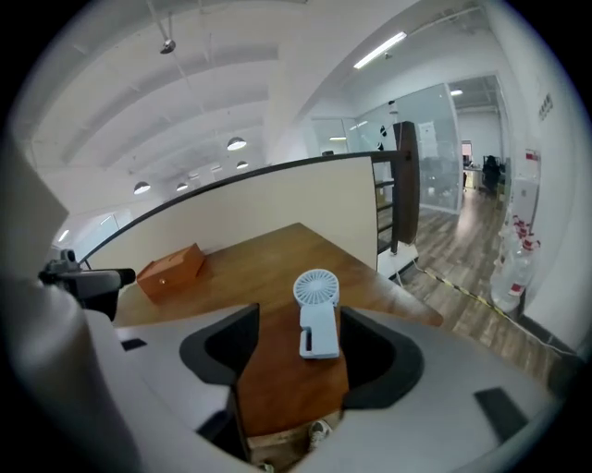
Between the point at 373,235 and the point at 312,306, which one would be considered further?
the point at 373,235

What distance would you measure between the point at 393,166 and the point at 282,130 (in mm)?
3450

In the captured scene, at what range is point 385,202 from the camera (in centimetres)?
100.3

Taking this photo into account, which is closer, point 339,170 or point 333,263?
point 333,263

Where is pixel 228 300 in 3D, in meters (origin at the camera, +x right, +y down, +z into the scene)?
(-0.153, 0.139, 0.274)

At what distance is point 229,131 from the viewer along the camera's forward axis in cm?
361.6

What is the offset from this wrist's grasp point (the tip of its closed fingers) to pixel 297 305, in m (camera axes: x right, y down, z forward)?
(0.005, 0.066, 0.124)

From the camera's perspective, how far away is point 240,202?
54.5cm

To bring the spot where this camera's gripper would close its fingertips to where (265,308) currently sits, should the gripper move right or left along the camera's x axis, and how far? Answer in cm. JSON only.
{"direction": "left", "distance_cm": 5.5}

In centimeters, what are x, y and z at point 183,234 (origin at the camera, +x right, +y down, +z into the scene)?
(-49.0, -1.5, 49.6)

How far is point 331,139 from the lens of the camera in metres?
3.097

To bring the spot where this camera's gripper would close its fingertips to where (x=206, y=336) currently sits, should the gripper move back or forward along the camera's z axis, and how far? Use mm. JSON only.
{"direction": "back", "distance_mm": 59}

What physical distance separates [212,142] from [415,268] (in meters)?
5.944

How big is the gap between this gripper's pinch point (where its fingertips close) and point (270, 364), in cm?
12.2

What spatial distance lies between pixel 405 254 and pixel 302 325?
4.681 feet

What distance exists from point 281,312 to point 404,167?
1.374 meters

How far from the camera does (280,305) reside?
0.781ft

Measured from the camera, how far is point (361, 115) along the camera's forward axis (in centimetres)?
278.5

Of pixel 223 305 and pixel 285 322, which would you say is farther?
pixel 223 305

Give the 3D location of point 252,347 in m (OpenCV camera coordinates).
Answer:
(-0.030, 0.072, 0.075)

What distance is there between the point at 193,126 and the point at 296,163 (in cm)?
429.3

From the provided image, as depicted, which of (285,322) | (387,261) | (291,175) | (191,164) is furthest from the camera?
(191,164)

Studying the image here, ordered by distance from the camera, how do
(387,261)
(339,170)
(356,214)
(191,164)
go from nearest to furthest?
(339,170)
(356,214)
(387,261)
(191,164)

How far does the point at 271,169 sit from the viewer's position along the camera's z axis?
554 mm

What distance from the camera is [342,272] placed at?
0.920 ft

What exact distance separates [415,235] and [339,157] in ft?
3.995

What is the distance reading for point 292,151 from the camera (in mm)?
3453
